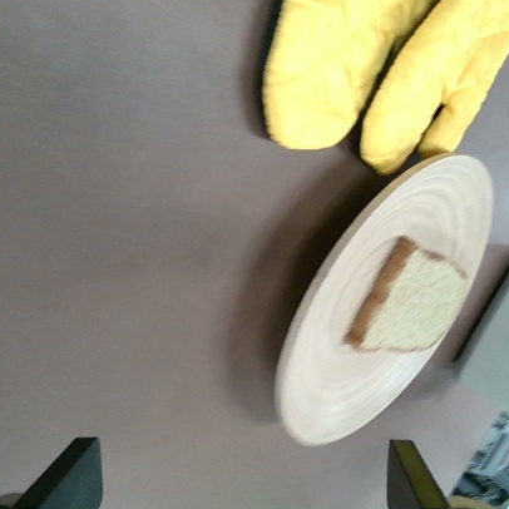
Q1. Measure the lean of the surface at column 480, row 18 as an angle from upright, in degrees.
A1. 77°.

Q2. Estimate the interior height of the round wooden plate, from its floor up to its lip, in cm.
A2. 3.2 cm.

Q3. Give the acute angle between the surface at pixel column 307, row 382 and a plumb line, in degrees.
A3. 70°.

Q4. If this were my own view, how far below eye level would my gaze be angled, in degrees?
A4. 41°.

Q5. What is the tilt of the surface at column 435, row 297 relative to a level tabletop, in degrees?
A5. 7°.

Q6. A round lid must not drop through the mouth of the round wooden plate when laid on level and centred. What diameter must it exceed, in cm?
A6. 27.9 cm.

